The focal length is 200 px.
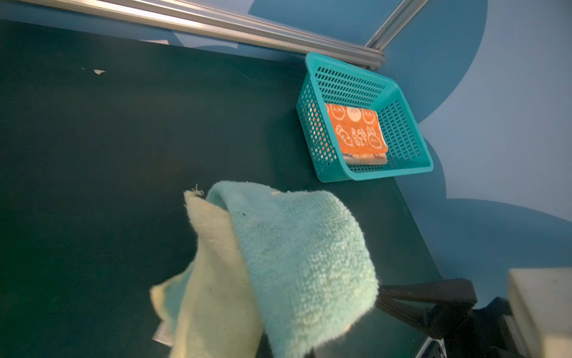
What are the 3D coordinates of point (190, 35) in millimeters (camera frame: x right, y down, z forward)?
(-169, -265, 364)

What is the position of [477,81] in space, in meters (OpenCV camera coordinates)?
(0.427, -0.225, 0.439)

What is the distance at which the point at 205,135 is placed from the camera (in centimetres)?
34.4

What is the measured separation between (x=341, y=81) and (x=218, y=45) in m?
0.28

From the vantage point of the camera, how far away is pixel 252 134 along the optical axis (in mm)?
392

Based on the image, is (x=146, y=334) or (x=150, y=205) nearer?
(x=146, y=334)

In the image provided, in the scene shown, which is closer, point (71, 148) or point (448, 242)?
point (71, 148)

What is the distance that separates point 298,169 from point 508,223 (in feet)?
1.63

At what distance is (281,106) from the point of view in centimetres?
45.2

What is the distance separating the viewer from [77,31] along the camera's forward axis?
295 mm

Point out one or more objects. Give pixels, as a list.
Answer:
- teal perforated plastic basket (402, 169)

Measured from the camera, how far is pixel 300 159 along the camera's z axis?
1.420ft

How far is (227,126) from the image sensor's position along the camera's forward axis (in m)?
0.37

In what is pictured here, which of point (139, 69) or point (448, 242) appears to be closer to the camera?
point (139, 69)

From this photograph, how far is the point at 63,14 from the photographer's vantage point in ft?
0.90

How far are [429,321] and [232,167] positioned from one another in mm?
313

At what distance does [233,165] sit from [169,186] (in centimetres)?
10.5

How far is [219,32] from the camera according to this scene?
0.35 m
